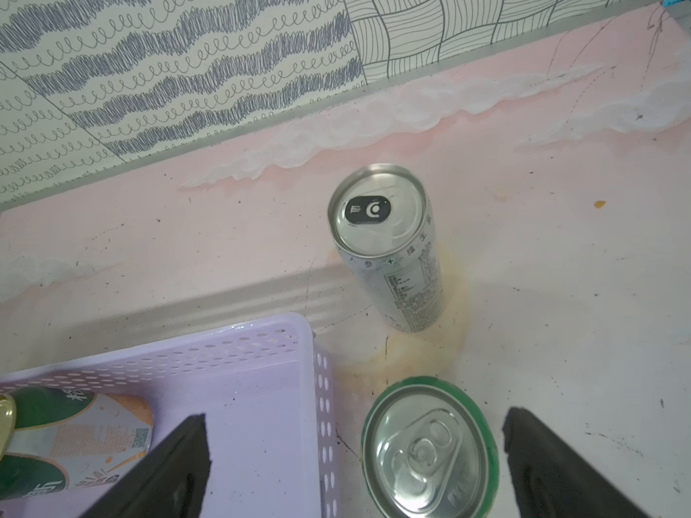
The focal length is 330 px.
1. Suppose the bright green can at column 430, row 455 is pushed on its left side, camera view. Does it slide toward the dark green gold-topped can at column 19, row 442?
no
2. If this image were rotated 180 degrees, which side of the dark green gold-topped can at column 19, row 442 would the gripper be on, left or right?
left
